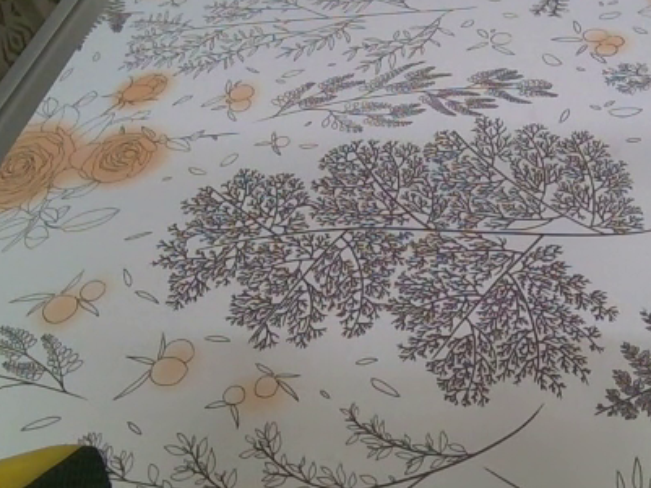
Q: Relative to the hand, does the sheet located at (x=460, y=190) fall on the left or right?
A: I'd say right.
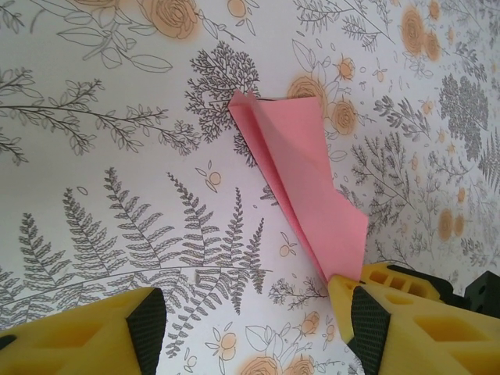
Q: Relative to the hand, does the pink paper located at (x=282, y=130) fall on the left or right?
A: I'd say right.
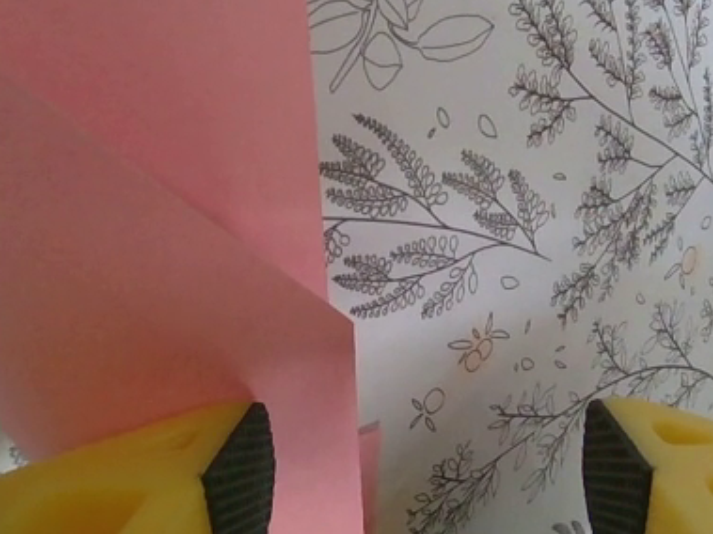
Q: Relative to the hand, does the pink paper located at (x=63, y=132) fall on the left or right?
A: I'd say left.
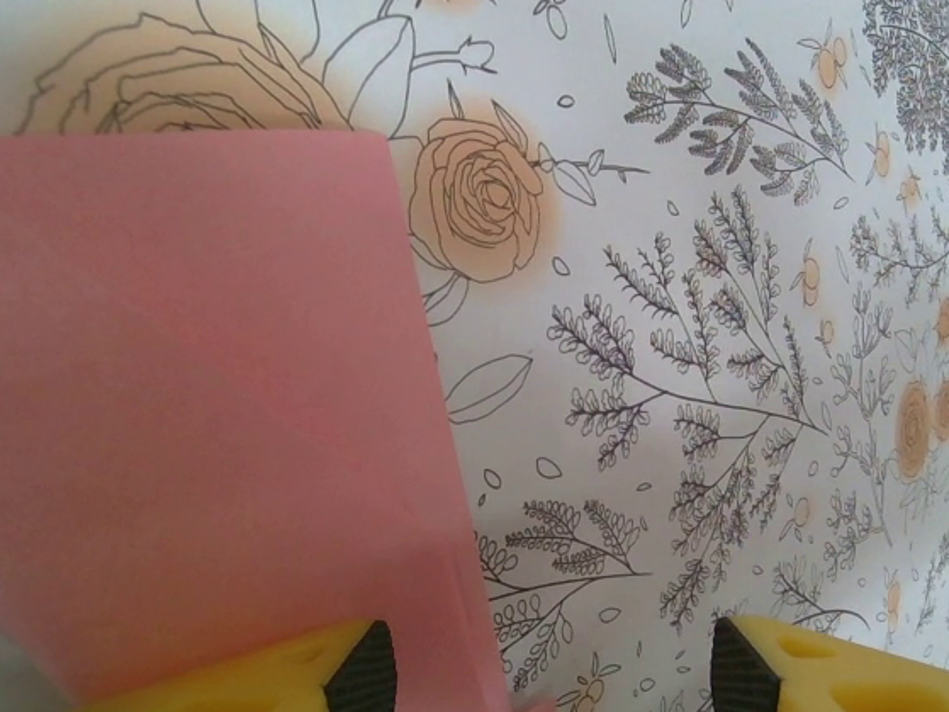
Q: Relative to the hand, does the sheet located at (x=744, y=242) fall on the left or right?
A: I'd say right.
